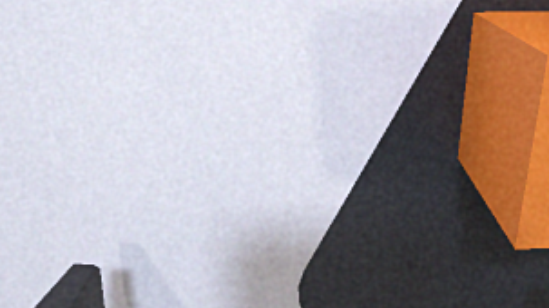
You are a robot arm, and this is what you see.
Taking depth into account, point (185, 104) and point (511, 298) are 10.2 cm apart.
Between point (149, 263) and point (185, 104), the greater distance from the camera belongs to point (149, 263).
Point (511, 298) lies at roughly 13.9 cm from the camera.
